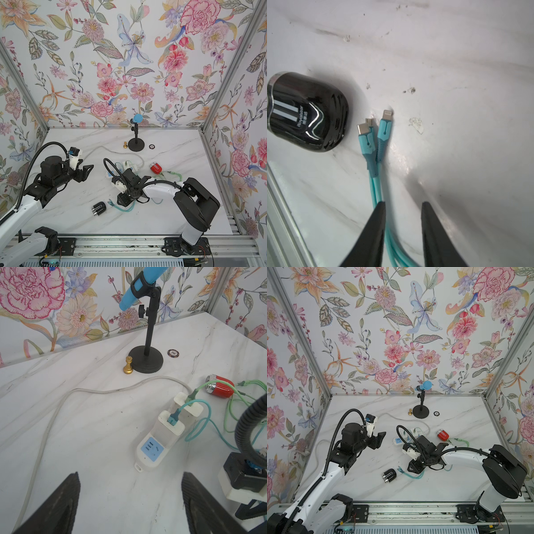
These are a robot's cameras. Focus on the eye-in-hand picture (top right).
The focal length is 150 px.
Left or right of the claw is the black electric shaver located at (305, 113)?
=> left
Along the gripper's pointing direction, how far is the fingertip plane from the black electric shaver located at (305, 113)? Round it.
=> 4 centimetres
